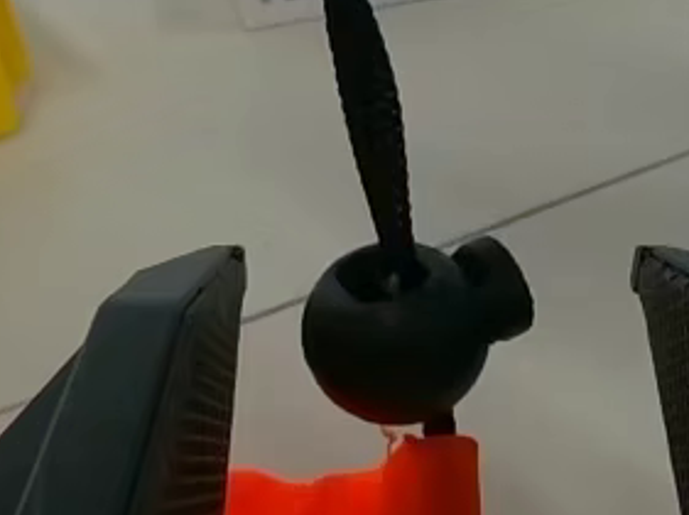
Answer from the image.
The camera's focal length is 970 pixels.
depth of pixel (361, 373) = 0.100 metres
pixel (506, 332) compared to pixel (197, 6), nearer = Pixel (506, 332)
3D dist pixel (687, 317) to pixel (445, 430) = 0.031 metres
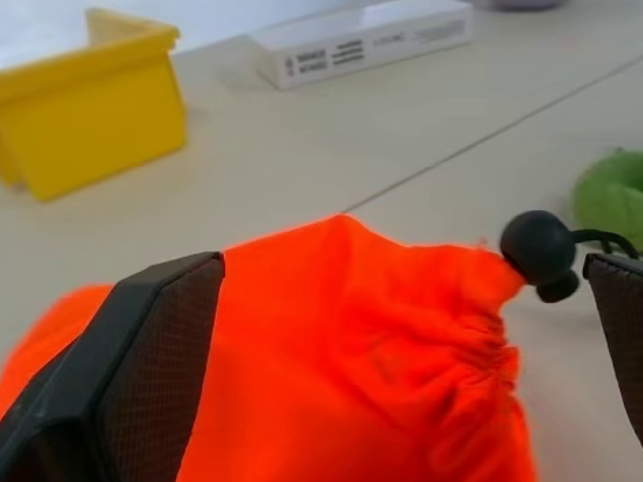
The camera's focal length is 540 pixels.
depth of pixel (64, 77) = 0.314 metres
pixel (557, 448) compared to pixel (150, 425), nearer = Pixel (150, 425)
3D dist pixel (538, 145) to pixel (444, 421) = 0.224 metres
